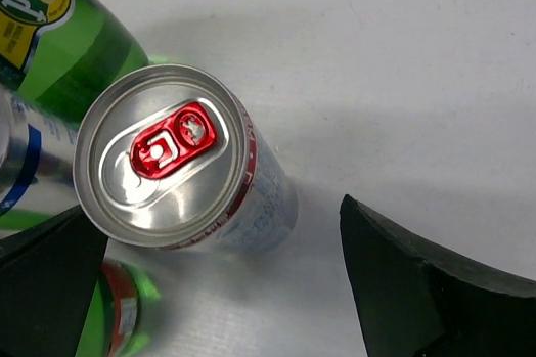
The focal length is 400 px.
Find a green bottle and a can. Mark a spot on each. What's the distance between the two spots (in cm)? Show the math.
Green bottle: pixel (23, 26), depth ≈ 15.8 cm
Can: pixel (178, 171), depth ≈ 10.7 cm
Offset across the image ≈ 8.9 cm
Depth offset = 15.8 - 10.7 = 5.1 cm
Straight-line distance = sqrt(offset across the image^2 + depth offset^2) = sqrt(8.9^2 + 5.1^2) = 10.3 cm
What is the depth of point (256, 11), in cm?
26.5
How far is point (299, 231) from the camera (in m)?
0.227
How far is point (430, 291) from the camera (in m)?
0.079
